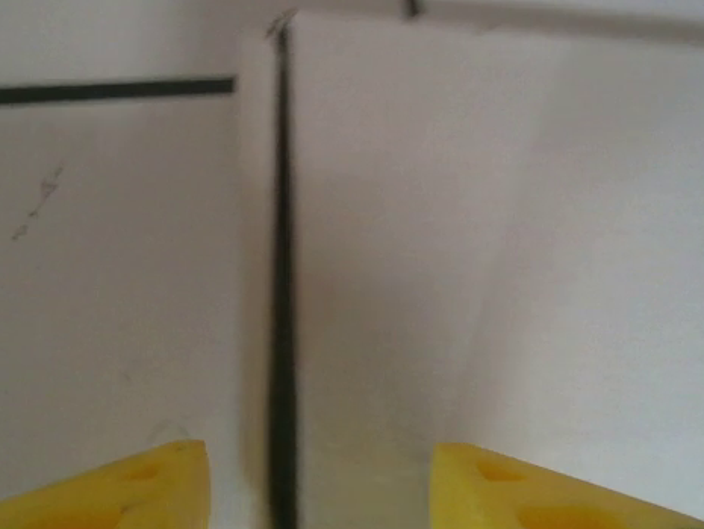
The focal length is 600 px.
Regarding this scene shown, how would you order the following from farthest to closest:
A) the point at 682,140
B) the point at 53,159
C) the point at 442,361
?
1. the point at 682,140
2. the point at 442,361
3. the point at 53,159

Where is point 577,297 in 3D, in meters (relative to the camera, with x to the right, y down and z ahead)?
(0.052, 0.008, 0.143)

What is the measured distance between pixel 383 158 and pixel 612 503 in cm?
7.9

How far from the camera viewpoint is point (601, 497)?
0.074 m

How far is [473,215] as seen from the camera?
0.135 m

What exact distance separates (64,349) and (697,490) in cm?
15.0

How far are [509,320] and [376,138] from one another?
5.0cm

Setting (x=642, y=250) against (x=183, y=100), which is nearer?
(x=183, y=100)

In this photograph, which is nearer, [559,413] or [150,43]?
[150,43]

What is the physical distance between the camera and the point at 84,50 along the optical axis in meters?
0.112

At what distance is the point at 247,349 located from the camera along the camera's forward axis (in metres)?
0.120

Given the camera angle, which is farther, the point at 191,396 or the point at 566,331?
the point at 566,331

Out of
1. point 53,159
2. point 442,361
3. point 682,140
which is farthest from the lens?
point 682,140

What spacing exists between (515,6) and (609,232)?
0.189 feet

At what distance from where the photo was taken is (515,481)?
78mm

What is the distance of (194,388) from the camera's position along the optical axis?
0.117 metres

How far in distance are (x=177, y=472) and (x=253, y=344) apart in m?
0.043

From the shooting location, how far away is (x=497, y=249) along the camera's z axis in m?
0.137

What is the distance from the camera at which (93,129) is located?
0.112 m

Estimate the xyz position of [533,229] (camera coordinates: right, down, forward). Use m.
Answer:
(0.041, -0.008, 0.140)

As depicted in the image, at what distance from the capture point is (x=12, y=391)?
10.7 cm

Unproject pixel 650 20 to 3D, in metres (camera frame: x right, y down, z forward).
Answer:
(0.074, -0.061, 0.153)
